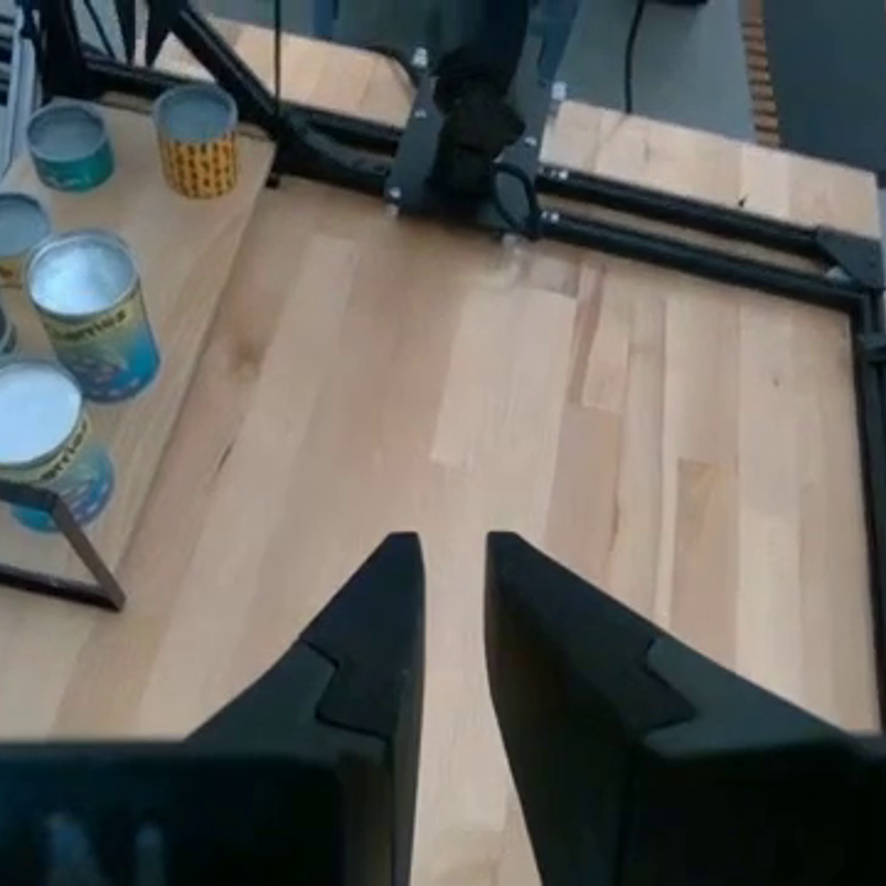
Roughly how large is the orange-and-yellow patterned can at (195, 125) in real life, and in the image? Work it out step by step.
Real size ≈ 8.5 cm
Edges: (195, 84), (195, 198)
Size in pixels = 198 - 84 = 114 px
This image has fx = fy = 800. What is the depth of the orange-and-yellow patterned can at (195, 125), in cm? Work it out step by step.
Distance = focal length × real size / size in pixels = 800 × 8.5 / 114 = 59.6 cm
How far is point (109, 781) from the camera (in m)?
0.033
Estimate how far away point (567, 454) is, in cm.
61.1
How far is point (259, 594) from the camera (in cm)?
54.0
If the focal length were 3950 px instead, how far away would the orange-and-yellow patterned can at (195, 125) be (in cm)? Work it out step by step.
Distance = focal length × real size / size in pixels = 3950 × 8.5 / 114 = 294.5 cm
